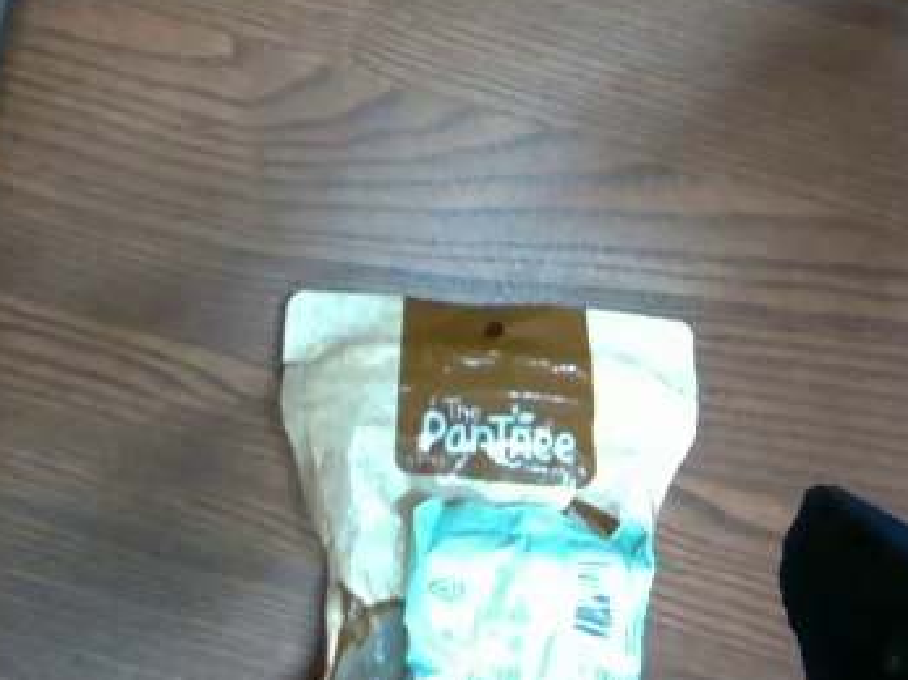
Prompt: fingertips to the snack pouch located at (490,422), forward component along the tool axis only?
Response: About 16.6 cm, forward only.

Prompt: If you want to line up with the snack pouch located at (490,422), is it a left or a right move?
Response: From what I can see, right.

